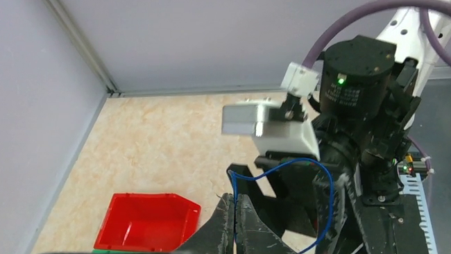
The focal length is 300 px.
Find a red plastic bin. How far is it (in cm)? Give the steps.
Position in the image: (150, 223)
Endpoints: (103, 222), (197, 222)
Size in the image = 197 - 103 = 94 px
True size ~ 18.7 cm
Depth = focal length * true size / size in the image = 300 * 18.7 / 94 = 59.7 cm
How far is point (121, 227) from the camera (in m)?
0.641
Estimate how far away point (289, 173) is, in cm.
24.4
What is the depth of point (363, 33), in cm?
73.1
